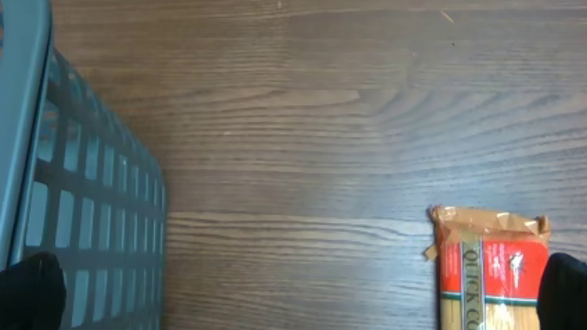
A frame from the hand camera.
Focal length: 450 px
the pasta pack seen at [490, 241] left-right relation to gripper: Right.
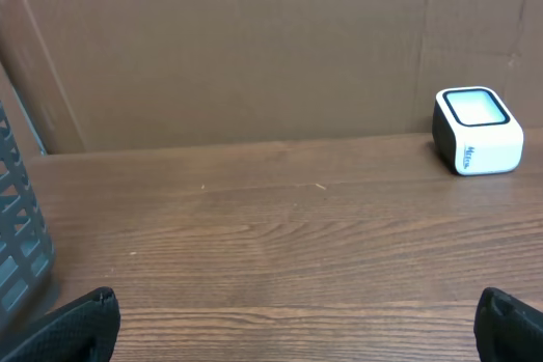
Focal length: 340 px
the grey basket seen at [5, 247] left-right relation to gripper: Left.
